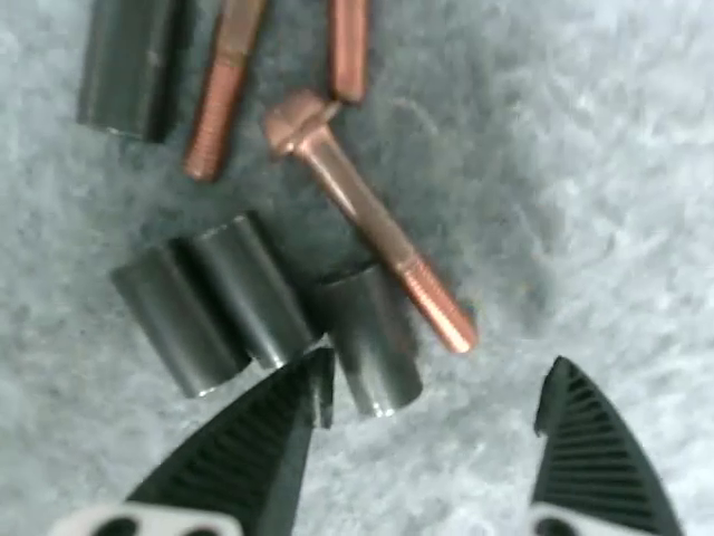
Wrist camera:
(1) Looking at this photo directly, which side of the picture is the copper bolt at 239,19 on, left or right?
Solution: Left.
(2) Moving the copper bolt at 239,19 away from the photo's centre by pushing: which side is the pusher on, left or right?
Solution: Right.
